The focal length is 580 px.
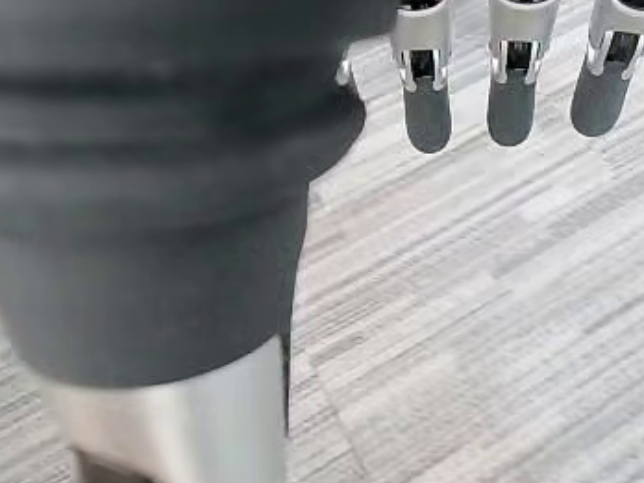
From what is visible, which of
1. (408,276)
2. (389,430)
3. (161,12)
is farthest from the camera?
(408,276)

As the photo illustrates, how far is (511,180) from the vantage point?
723 mm

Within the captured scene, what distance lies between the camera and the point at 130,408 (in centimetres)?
6.3

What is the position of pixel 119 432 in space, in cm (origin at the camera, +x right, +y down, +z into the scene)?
(-2.1, 2.0, 6.4)

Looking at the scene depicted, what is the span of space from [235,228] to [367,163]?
0.718m

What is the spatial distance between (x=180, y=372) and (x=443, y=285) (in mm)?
620

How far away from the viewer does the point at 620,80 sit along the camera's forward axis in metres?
0.155

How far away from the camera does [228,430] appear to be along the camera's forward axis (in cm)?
6.6

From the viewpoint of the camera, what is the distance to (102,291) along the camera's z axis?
0.192 ft

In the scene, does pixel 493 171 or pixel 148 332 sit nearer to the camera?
pixel 148 332

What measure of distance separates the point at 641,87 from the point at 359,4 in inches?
33.47

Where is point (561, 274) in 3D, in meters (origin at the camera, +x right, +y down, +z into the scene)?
(0.277, 0.038, 0.647)

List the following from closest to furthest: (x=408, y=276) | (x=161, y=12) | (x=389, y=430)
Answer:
(x=161, y=12), (x=389, y=430), (x=408, y=276)

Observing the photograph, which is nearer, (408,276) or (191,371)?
(191,371)

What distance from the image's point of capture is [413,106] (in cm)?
17.8

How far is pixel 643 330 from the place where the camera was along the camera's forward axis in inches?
23.60

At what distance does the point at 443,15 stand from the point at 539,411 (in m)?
0.522

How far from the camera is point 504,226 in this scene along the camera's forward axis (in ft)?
2.262

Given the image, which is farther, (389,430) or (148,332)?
(389,430)

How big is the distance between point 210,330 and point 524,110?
0.510 feet

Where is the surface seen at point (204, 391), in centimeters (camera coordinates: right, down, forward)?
(-1.3, 1.6, 6.4)

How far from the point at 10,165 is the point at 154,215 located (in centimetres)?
1.2

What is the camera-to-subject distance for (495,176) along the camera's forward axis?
0.730m
